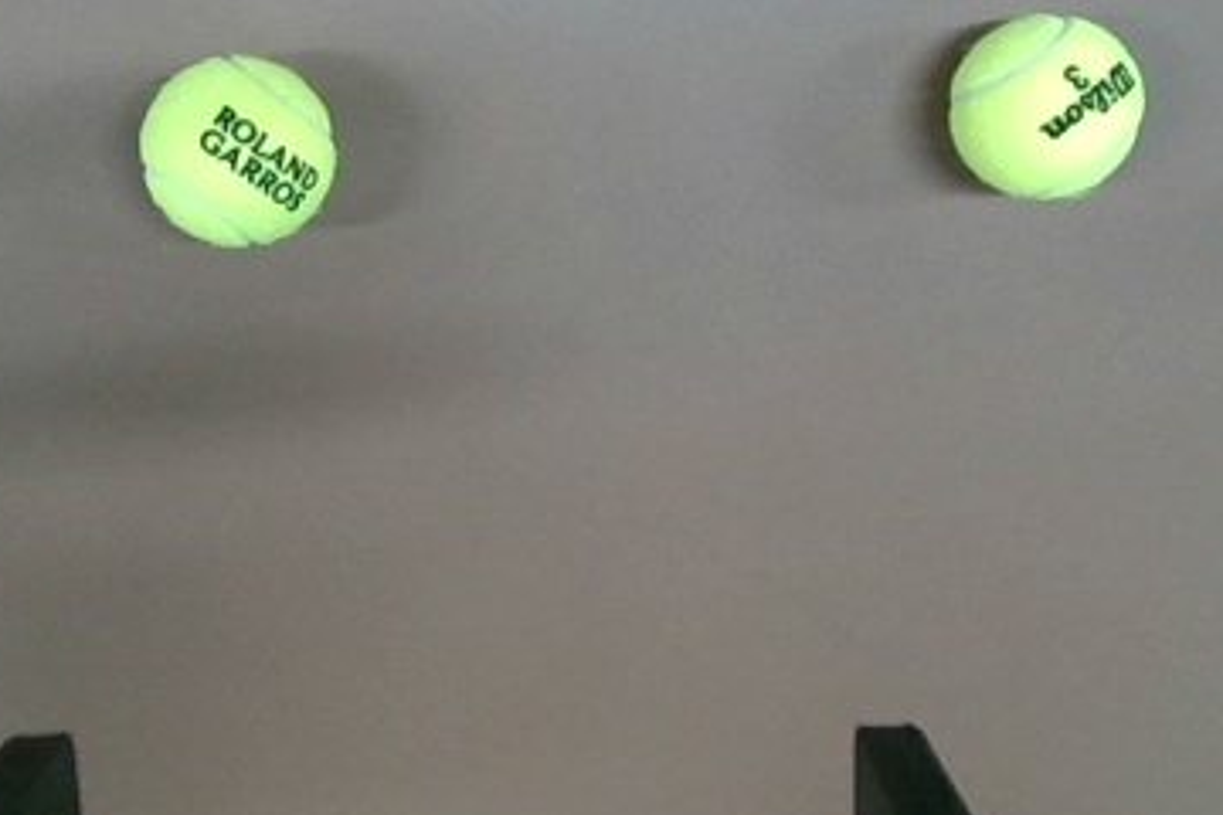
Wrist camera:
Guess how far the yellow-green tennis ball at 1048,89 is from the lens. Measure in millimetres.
461 mm.
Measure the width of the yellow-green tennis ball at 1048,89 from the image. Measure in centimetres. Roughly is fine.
7 cm.
